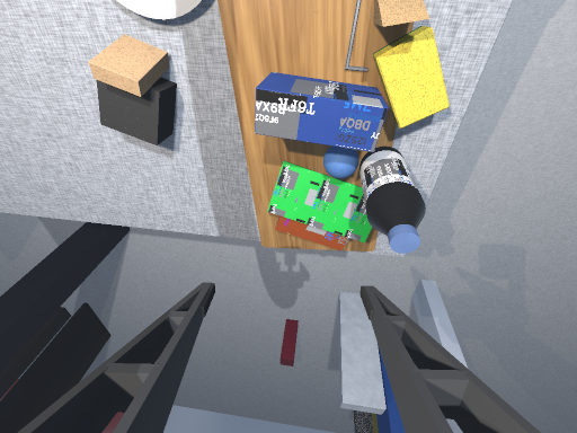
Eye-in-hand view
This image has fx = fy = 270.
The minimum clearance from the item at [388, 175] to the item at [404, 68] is 3.9 centimetres.
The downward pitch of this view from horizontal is 52°.
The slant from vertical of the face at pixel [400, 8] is 25°.
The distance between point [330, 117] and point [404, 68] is 10.3 centimetres.
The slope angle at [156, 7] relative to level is 25°.
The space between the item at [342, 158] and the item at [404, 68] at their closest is 6.1 centimetres.
